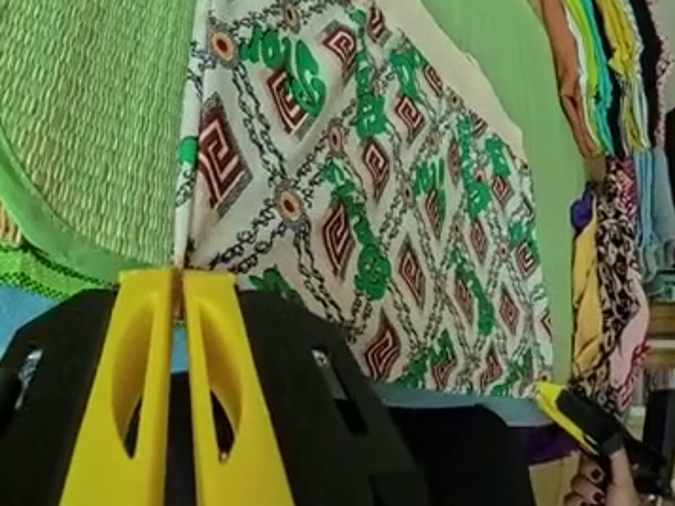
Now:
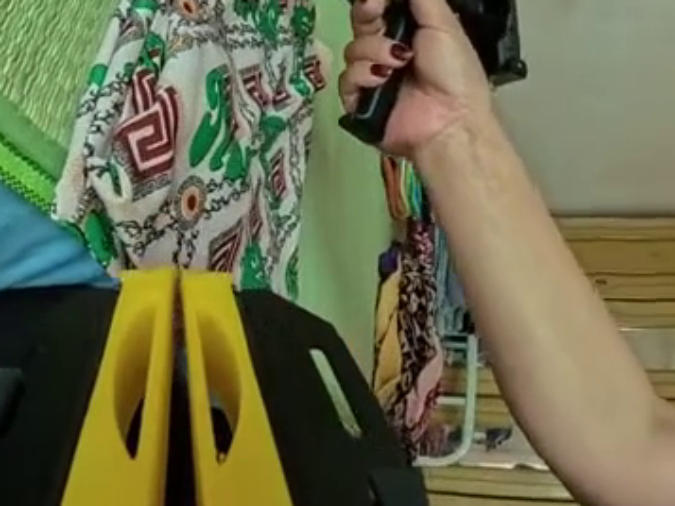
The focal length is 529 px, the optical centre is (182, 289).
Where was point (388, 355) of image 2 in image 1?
[588, 316]
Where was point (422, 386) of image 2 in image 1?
[627, 343]
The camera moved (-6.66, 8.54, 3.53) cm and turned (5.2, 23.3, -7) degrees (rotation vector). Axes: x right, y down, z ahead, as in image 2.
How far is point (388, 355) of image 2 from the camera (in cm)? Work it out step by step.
Same point in image 1: (588, 316)
Lens distortion: too large to triangulate
Depth by eye ≈ 123.6 cm
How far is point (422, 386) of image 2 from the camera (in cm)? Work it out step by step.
Same point in image 1: (627, 343)
Lens distortion: too large to triangulate
Depth by eye ≈ 129.1 cm
